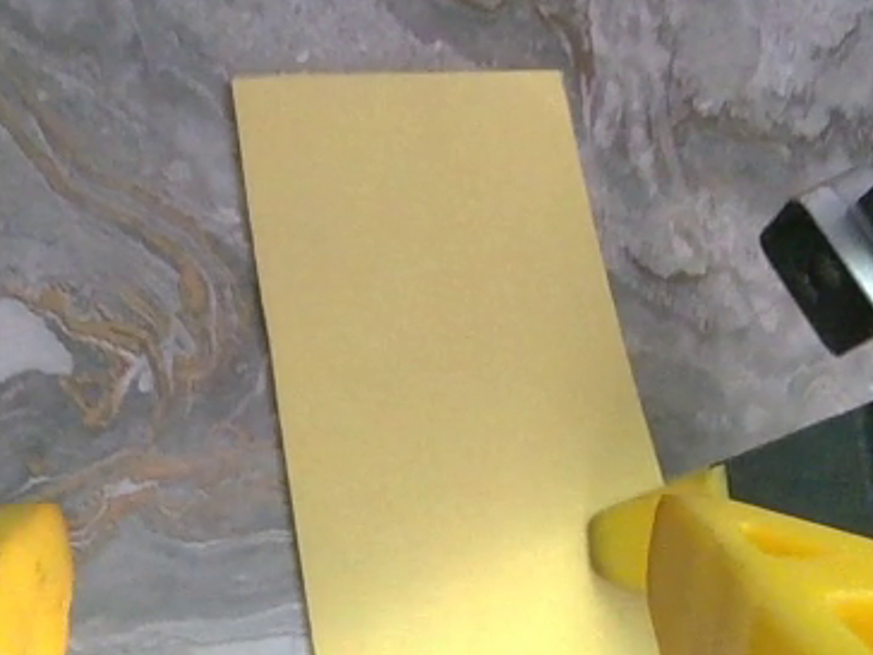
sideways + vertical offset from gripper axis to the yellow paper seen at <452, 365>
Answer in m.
right 0.026 m and down 0.074 m
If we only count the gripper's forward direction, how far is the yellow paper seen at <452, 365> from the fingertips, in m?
0.135 m
